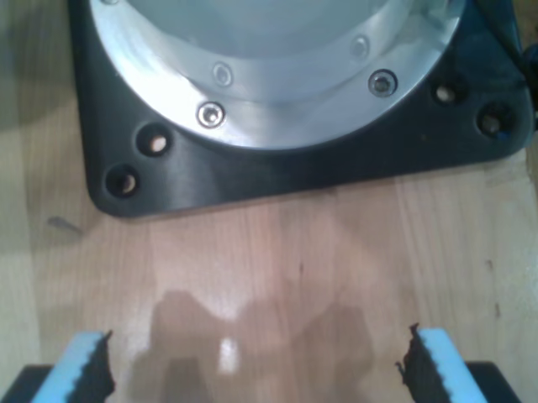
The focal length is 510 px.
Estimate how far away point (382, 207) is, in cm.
16.8
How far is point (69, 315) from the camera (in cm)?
17.5
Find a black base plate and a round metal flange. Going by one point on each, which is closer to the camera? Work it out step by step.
Black base plate: pixel (426, 134), depth ~ 16.2 cm
Round metal flange: pixel (290, 67), depth ~ 10.9 cm
Compare the depths: 10.9 < 16.2
Answer: round metal flange
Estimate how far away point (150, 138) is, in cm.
17.7
